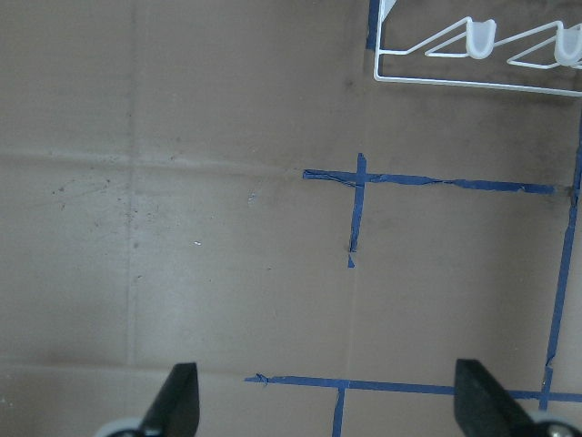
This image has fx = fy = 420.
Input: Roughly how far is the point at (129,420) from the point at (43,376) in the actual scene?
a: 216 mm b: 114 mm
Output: b
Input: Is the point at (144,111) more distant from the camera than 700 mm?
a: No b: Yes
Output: a
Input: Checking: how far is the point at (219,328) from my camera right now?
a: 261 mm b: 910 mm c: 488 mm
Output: c
